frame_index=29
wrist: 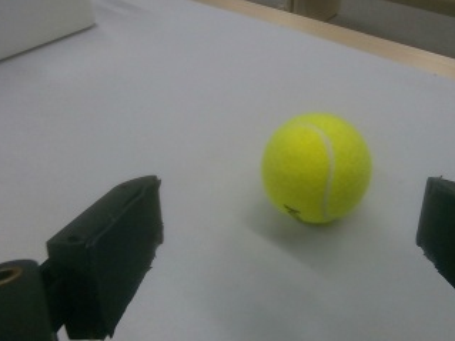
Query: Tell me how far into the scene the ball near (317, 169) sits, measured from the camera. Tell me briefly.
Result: Somewhere near 16.7cm.
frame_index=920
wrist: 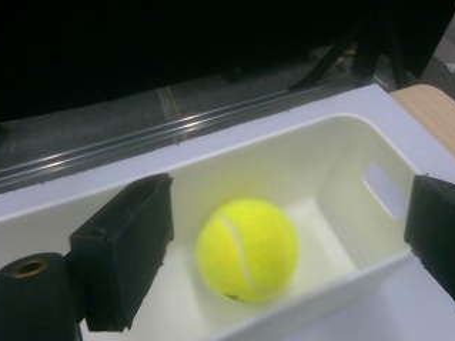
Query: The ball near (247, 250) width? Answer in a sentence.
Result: I'd put it at 6.7cm.
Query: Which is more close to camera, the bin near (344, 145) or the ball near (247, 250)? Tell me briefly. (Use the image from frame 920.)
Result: the ball
